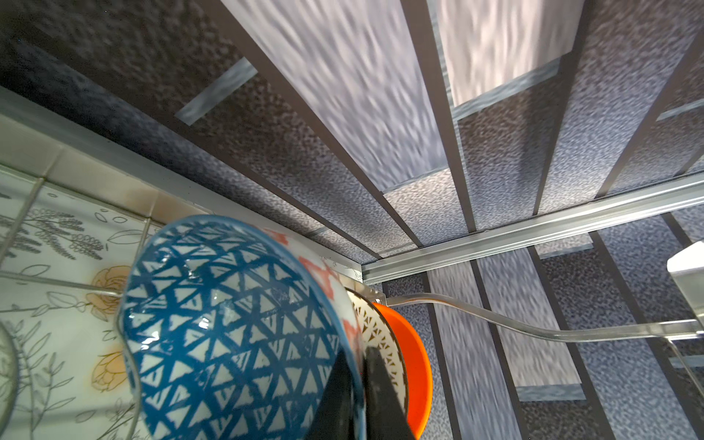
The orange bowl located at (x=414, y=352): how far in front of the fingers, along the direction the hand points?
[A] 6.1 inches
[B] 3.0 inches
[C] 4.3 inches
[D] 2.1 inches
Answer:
[B] 3.0 inches
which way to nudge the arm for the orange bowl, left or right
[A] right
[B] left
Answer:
[A] right
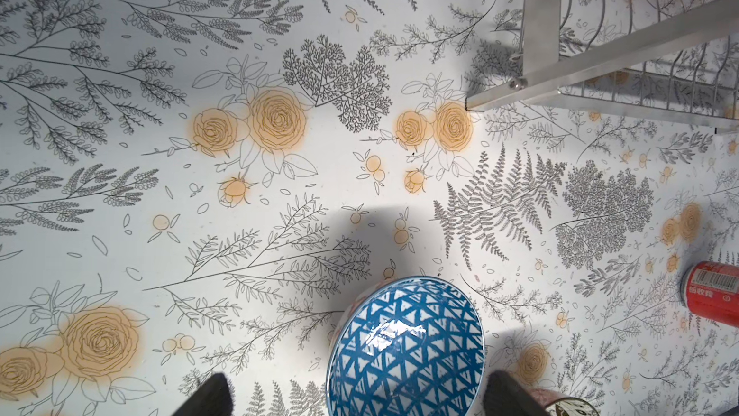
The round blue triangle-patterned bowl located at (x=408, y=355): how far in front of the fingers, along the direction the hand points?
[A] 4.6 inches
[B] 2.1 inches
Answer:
[A] 4.6 inches
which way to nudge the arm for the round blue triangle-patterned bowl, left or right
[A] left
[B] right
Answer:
[B] right
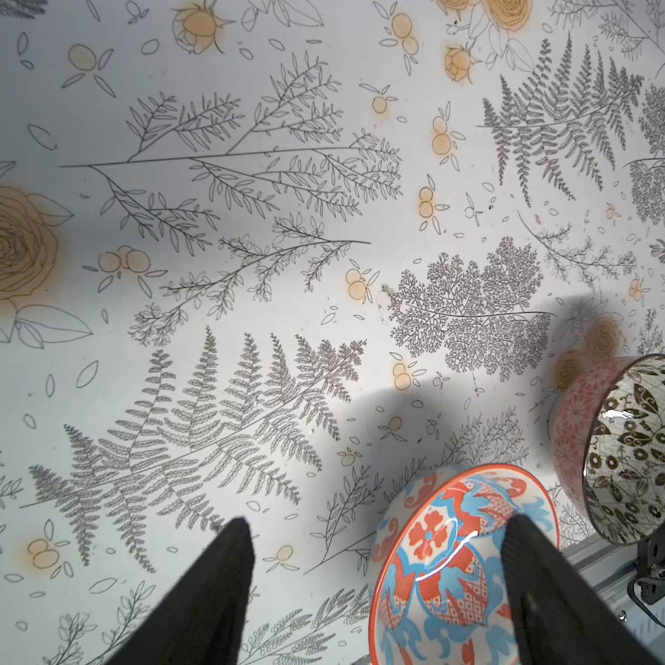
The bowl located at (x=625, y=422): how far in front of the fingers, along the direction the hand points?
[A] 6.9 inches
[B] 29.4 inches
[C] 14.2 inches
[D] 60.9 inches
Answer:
[A] 6.9 inches
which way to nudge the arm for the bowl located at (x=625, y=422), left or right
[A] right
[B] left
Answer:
[A] right
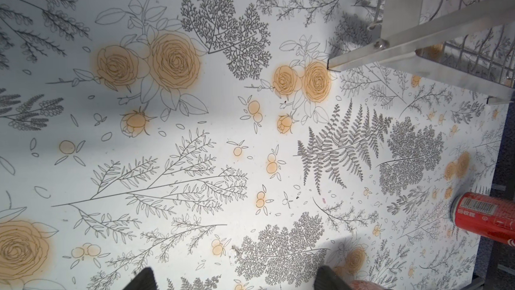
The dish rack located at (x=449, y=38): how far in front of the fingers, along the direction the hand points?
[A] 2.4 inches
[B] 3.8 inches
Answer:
[B] 3.8 inches
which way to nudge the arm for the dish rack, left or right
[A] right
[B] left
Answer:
[A] right
